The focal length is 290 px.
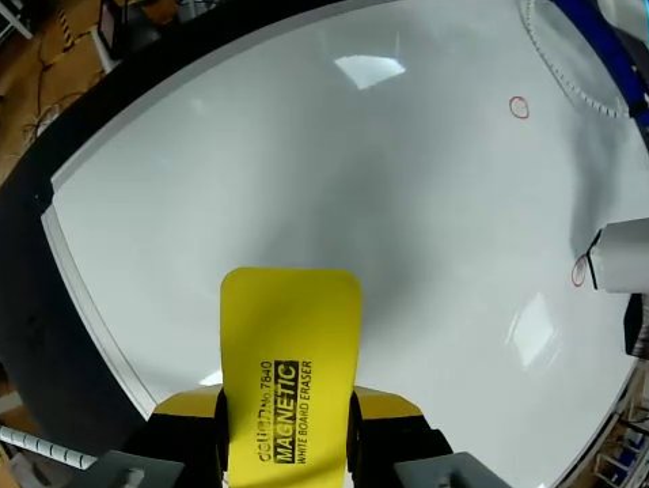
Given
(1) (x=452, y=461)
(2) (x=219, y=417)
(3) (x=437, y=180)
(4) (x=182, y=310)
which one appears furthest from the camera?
(3) (x=437, y=180)

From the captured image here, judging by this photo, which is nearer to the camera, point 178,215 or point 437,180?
point 178,215

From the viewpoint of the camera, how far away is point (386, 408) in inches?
3.14

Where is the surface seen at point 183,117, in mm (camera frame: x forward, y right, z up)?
(160, -90, 86)

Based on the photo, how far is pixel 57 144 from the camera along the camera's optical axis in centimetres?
14.7

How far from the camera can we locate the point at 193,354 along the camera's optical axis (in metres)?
0.146

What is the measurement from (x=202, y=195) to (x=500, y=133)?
22.7 centimetres

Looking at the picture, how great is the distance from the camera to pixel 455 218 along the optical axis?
0.175 metres

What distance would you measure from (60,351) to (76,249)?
0.081 meters

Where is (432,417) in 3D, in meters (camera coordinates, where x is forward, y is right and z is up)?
(0.160, 0.078, -0.115)

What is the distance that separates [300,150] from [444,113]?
11.2cm

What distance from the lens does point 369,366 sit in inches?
6.23

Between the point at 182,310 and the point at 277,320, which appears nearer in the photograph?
the point at 277,320

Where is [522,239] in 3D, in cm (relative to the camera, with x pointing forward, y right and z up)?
(18.1, 15.2, 0.6)

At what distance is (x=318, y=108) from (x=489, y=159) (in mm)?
130

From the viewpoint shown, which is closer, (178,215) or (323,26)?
(178,215)

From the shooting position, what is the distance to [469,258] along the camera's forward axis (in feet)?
0.568

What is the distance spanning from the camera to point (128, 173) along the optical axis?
0.152 meters

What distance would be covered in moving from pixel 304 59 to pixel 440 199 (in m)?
0.134

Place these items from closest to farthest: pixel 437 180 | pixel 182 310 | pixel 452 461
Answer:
pixel 452 461 → pixel 182 310 → pixel 437 180

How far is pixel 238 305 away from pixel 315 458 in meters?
0.062

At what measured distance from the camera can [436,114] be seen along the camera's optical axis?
182 mm

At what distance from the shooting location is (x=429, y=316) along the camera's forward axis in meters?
0.166
